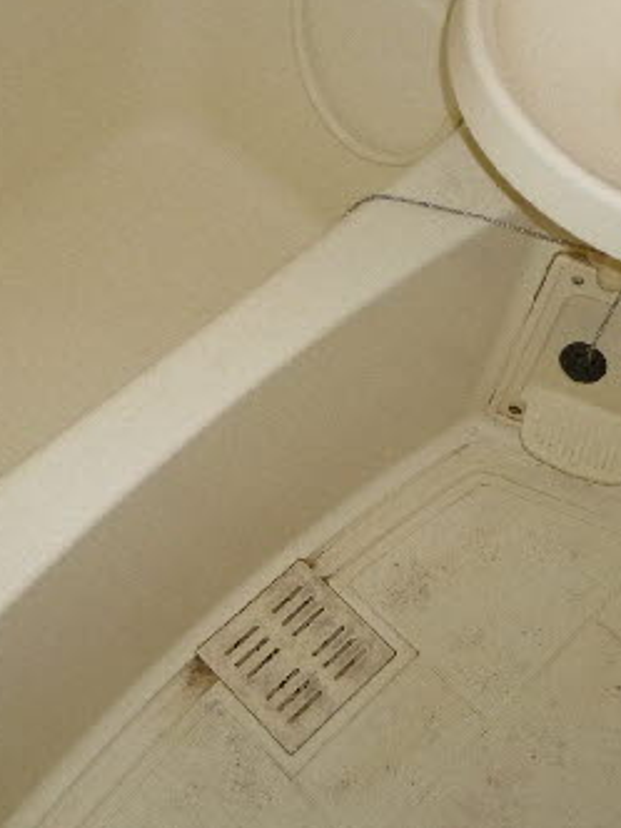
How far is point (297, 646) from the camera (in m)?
1.30
